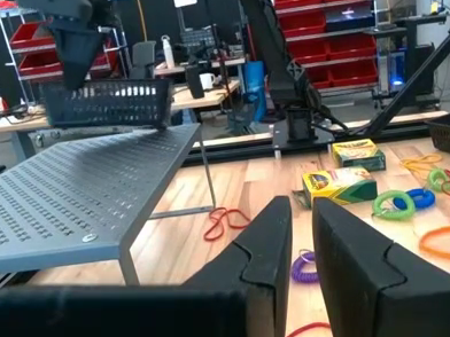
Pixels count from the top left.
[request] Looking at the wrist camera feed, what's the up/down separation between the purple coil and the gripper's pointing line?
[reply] Down by 20.3 centimetres.
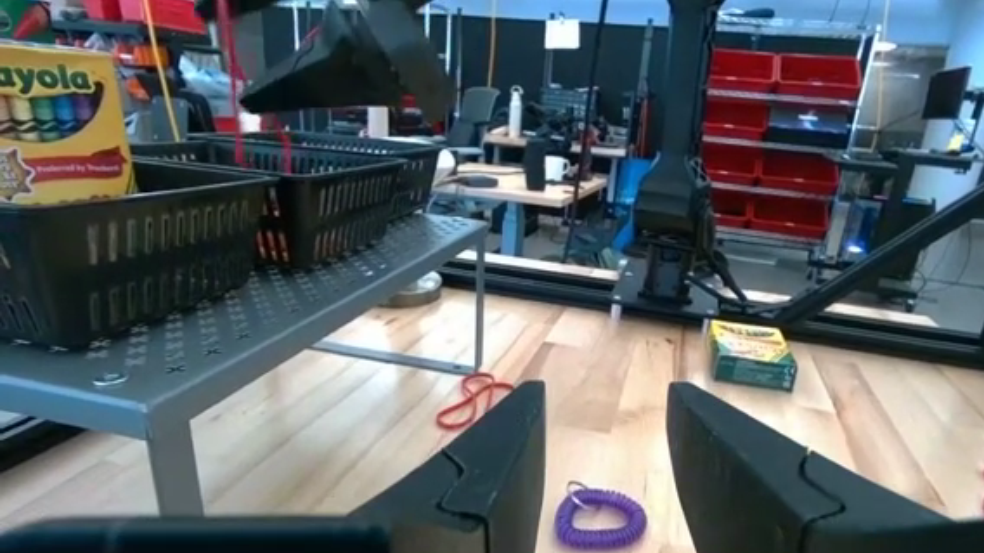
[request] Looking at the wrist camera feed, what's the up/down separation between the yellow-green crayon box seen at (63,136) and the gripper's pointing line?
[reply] Up by 4.6 centimetres.
